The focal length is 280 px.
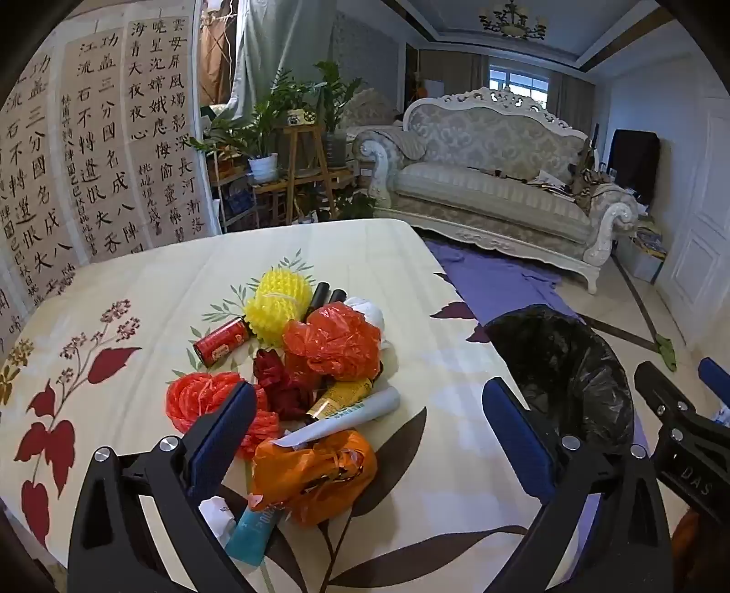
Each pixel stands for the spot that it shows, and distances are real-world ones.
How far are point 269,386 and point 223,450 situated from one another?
9.6 centimetres

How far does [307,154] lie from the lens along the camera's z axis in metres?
1.287

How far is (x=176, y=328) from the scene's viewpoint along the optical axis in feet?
0.827

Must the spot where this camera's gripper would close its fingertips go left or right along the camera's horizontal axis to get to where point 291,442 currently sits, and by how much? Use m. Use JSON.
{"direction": "left", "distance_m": 0.039}

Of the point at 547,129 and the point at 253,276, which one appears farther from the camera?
the point at 547,129

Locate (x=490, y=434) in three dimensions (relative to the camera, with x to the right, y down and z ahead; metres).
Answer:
(0.088, 0.092, 0.173)

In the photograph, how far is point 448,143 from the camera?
72.93 inches

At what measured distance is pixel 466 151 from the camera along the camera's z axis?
1816 mm

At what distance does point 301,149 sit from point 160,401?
139.0 cm

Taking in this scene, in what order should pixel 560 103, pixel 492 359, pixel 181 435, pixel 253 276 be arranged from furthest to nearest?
1. pixel 560 103
2. pixel 253 276
3. pixel 492 359
4. pixel 181 435

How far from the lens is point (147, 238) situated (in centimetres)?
82.3

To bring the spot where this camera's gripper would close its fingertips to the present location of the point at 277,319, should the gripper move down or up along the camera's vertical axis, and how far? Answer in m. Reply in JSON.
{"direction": "up", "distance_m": 0.024}

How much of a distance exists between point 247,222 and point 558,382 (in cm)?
170.6

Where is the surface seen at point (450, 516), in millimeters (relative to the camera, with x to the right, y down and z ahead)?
(50, 127, 130)

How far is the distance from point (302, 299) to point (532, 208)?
155.0cm

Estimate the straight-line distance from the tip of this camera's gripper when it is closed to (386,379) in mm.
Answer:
88

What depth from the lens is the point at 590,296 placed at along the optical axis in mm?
1357

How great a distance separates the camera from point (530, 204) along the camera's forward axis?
1315 mm

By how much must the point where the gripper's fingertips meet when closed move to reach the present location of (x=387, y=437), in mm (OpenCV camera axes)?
(13, 54, 45)

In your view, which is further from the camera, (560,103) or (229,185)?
(560,103)

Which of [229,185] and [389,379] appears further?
[229,185]

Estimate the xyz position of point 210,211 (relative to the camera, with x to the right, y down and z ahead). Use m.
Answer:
(-0.718, -0.432, 1.071)

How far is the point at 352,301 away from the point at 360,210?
148.9cm

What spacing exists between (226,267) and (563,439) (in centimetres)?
39.4

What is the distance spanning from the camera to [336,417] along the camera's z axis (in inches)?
6.00

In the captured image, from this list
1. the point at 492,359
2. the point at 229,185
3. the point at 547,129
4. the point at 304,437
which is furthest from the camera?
the point at 547,129

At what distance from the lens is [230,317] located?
0.879 feet
